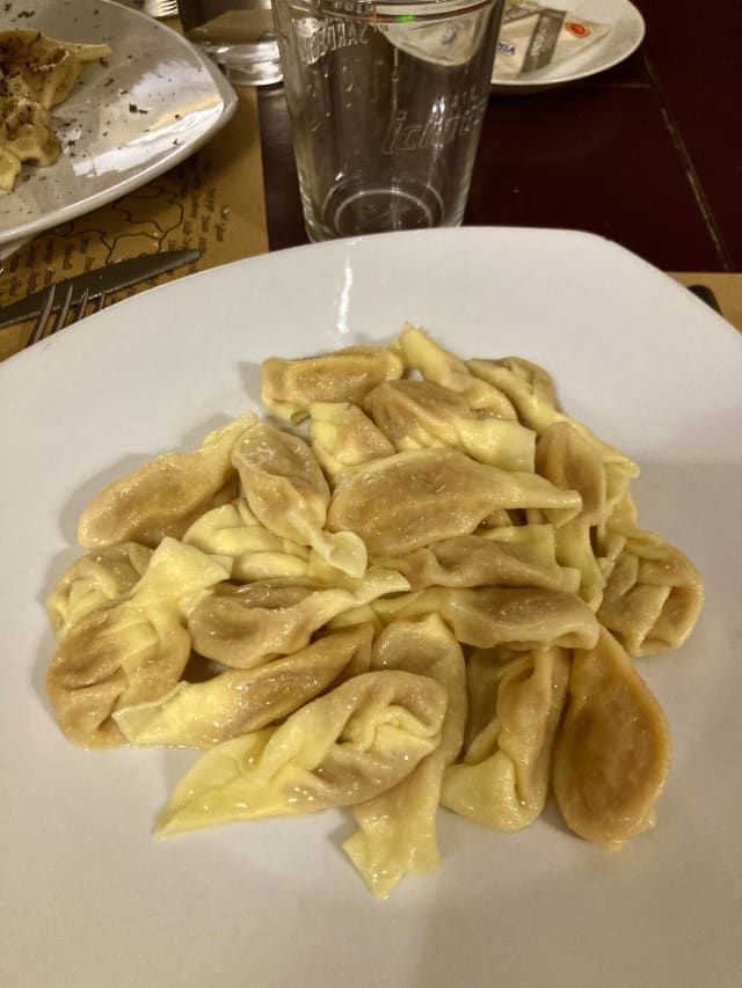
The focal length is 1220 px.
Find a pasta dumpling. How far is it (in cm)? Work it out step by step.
Position in the image: (317, 755)
Endpoints: (159, 818), (446, 700)
Apparent span = √((446 − 159)² + (818 − 700)²) = 310 px
Physical span ≈ 7.8 cm
Distance from the camera = focal length × physical span / apparent span = 1220 × 7.8 / 310 = 30.7 cm
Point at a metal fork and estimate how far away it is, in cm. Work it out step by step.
Position in the image: (62, 315)
Endpoints: (26, 344), (104, 293)
Apparent span = √((104 − 26)² + (344 − 293)²) = 93 px
Physical span ≈ 3.1 cm
Distance from the camera = focal length × physical span / apparent span = 1220 × 3.1 / 93 = 40.7 cm
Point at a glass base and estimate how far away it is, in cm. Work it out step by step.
Position in the image: (375, 210)
Endpoints: (304, 216), (459, 218)
Apparent span = √((459 − 304)² + (218 − 216)²) = 155 px
Physical span ≈ 5.6 cm
Distance from the camera = focal length × physical span / apparent span = 1220 × 5.6 / 155 = 44.1 cm
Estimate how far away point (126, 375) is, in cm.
36.7
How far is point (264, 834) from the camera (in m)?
0.30
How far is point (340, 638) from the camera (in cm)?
32.4
